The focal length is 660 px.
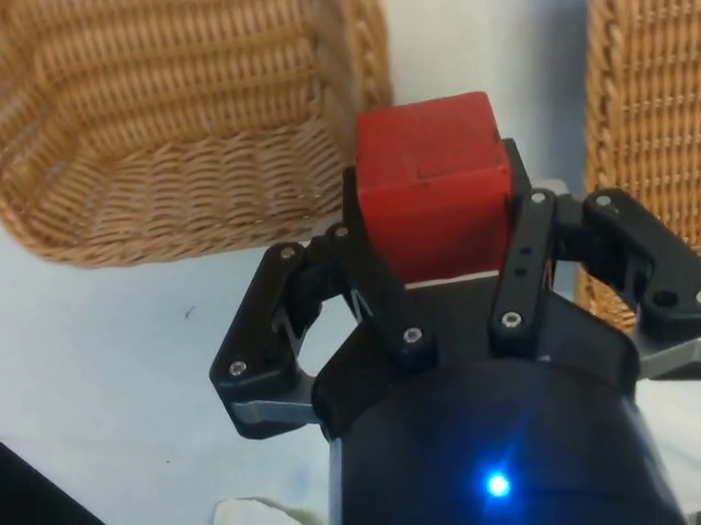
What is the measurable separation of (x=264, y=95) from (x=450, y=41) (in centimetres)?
9.8

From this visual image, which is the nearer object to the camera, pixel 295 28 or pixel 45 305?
pixel 295 28

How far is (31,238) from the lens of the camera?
33.4 centimetres

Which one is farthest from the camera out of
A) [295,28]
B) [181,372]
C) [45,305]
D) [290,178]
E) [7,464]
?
[7,464]

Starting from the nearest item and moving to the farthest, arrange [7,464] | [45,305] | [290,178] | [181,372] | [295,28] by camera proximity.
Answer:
1. [295,28]
2. [290,178]
3. [45,305]
4. [181,372]
5. [7,464]

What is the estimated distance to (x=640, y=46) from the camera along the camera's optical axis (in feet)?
1.080

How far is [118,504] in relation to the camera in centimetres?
68.2

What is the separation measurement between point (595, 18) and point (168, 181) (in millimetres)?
223

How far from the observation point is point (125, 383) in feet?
1.754

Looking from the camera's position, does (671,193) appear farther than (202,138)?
Yes

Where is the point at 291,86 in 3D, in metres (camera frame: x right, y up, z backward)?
(-0.031, 0.095, -0.339)

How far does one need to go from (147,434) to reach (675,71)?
1.609 feet

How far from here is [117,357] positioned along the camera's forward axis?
1.674 feet

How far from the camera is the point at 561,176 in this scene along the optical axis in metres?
0.399

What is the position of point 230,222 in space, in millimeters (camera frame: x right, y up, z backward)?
(-63, 27, -343)

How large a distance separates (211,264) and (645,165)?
0.893ft

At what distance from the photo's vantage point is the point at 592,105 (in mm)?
291

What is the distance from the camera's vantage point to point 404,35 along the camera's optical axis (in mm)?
333

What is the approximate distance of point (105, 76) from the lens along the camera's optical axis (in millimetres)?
332

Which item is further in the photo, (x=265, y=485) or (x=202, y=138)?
(x=265, y=485)

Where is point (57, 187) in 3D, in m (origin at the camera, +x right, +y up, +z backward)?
(-0.152, 0.045, -0.346)

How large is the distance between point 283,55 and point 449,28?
0.273 feet

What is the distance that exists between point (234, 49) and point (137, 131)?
7.3 centimetres
